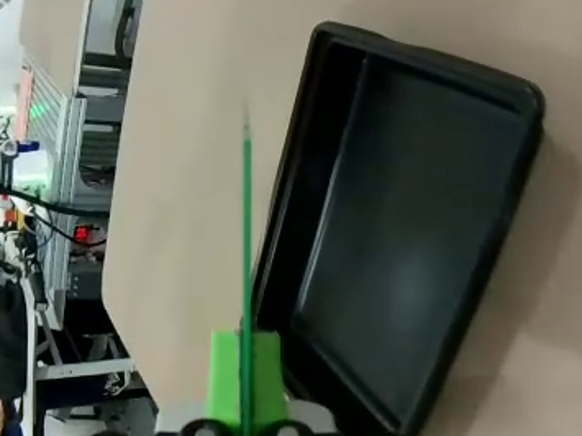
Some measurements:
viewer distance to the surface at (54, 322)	1962 mm.
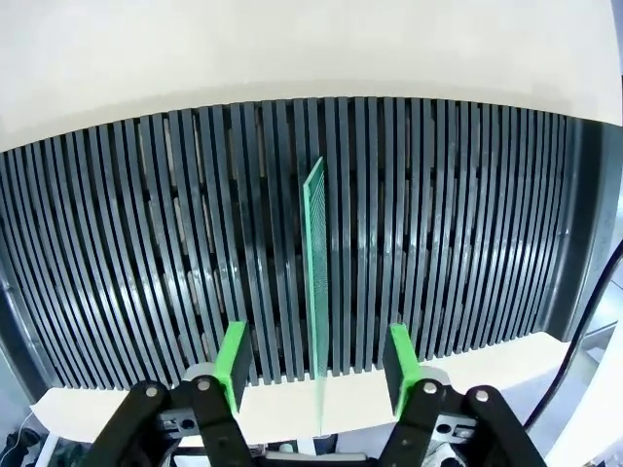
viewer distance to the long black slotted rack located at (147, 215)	176 mm.
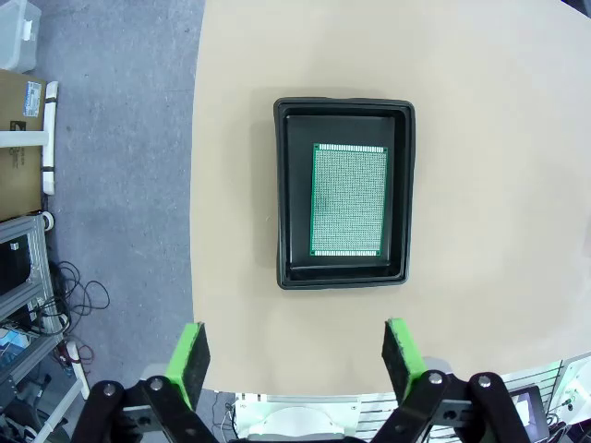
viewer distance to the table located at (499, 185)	352 mm.
